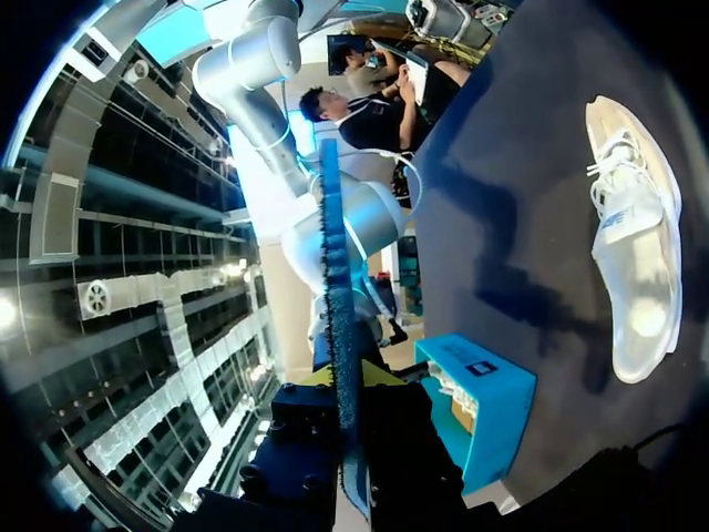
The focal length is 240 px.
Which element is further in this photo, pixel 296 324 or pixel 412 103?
pixel 296 324

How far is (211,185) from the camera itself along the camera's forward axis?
5263 mm

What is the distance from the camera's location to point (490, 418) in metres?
0.290

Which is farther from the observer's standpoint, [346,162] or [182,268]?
[182,268]

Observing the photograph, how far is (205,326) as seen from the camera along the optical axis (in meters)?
4.829

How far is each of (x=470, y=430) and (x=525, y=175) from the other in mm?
675

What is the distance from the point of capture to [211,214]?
16.779ft

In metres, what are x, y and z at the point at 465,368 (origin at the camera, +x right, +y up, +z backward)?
(0.236, -0.201, -0.416)

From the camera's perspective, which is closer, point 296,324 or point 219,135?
point 296,324

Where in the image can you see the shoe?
(637, 255)

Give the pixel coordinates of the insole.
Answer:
[334, 300]

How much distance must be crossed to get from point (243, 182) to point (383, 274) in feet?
4.476

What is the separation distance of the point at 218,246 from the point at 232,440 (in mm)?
5357

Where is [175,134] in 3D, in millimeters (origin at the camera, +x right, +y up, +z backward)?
(-4226, 3280, -3670)

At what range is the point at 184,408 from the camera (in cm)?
331.2

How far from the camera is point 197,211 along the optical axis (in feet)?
14.980

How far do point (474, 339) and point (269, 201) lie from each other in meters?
1.800

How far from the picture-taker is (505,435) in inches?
11.57

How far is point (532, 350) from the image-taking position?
0.321m
